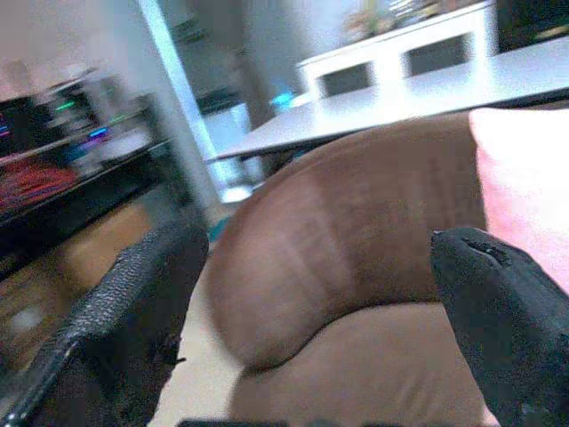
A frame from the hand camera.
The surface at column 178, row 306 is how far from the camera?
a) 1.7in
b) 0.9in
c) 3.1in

c

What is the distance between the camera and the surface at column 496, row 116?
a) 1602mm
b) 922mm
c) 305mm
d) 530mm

c

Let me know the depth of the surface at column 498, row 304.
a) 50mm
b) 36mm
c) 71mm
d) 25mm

c

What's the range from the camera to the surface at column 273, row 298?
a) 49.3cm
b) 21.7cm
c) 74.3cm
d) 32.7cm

c

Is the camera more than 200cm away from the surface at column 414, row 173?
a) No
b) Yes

a

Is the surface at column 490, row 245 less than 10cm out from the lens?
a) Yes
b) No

a

